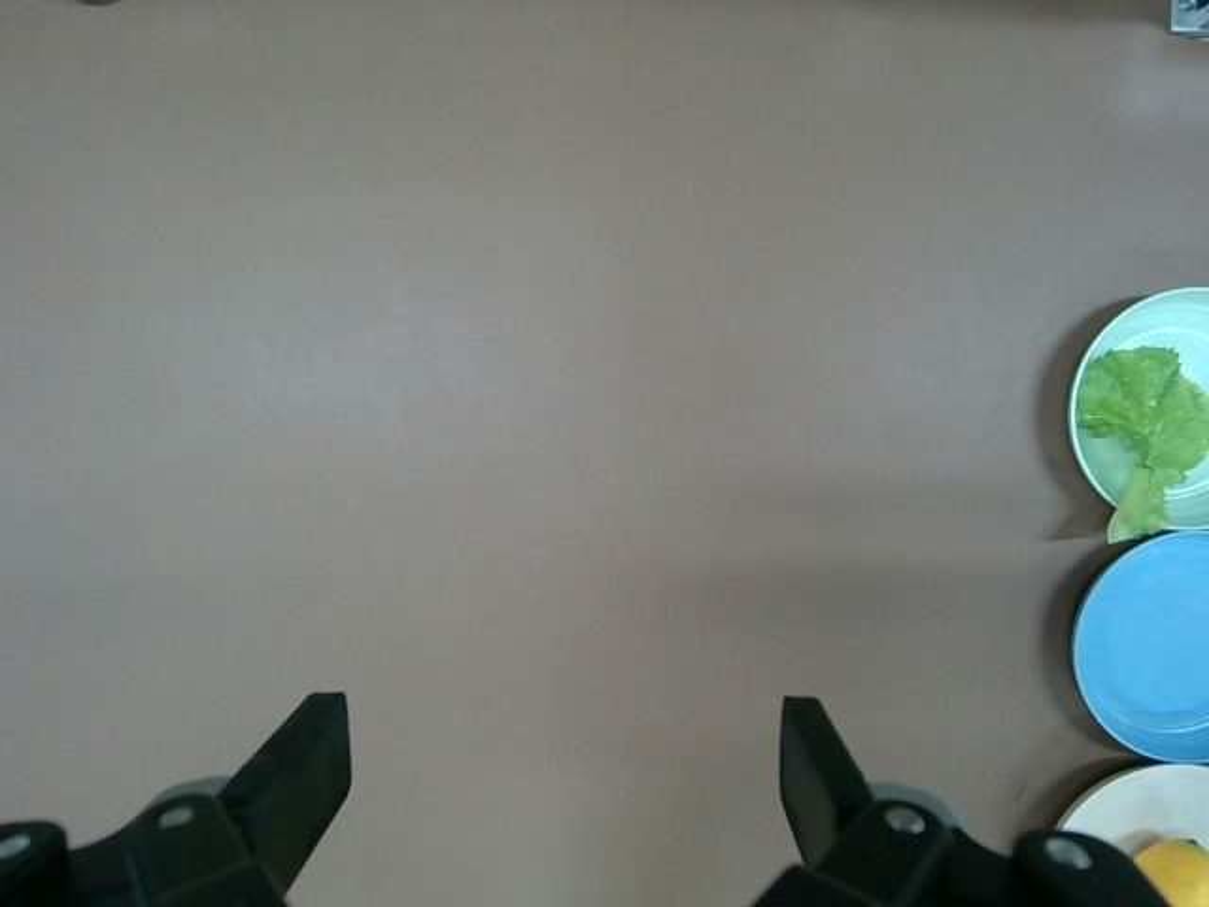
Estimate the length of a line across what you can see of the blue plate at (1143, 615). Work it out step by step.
Physical size ≈ 18.0 cm
Edges: (1140, 545), (1140, 752)
Apparent size = 752 − 545 = 207 px
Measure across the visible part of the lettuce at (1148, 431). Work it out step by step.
Physical size ≈ 12.4 cm
Edges: (1128, 351), (1165, 495)
Apparent size = √((1165 − 1128)² + (495 − 351)²) = 149 px
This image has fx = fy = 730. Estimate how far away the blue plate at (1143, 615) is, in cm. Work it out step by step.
Depth = focal length × physical size / apparent size = 730 × 18.0 / 207 = 63.5 cm
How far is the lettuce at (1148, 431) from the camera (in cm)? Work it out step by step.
Depth = focal length × physical size / apparent size = 730 × 12.4 / 149 = 60.8 cm
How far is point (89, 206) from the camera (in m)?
0.612
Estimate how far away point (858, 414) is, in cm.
62.1
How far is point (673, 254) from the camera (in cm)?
61.4
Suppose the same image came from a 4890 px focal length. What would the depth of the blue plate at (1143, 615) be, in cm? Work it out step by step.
Depth = focal length × physical size / apparent size = 4890 × 18.0 / 207 = 425.2 cm
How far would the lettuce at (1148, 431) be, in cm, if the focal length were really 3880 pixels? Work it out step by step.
Depth = focal length × physical size / apparent size = 3880 × 12.4 / 149 = 322.9 cm
